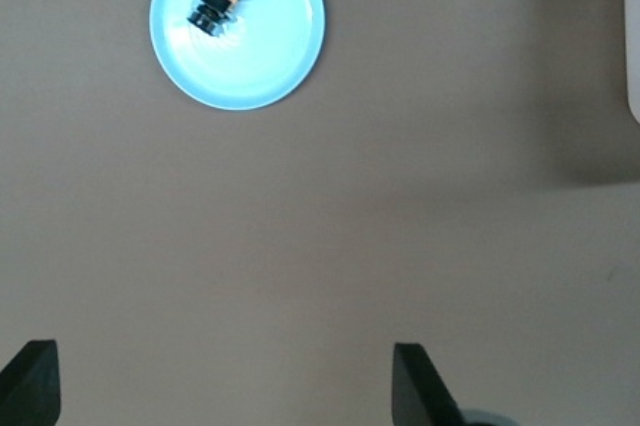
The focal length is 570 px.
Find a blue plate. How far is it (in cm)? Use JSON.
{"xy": [245, 66], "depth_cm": 62.0}
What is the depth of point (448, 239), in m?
0.638
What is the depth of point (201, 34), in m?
0.616
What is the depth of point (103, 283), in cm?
68.0
